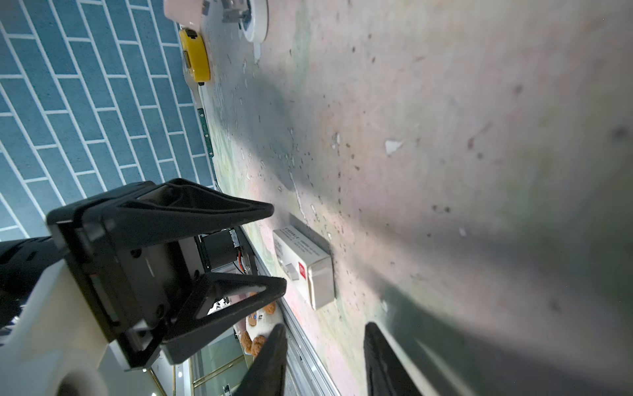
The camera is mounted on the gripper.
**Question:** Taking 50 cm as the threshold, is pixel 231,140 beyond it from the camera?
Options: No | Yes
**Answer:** No

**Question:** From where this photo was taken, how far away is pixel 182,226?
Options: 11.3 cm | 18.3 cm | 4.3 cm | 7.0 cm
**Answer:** 11.3 cm

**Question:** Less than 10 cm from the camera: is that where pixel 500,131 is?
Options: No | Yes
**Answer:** Yes

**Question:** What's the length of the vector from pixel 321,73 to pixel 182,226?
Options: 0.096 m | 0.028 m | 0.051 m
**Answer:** 0.096 m

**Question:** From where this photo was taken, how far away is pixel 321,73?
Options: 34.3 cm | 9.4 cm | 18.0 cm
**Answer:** 9.4 cm

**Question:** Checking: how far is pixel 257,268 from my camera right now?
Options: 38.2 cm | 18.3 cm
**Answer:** 38.2 cm

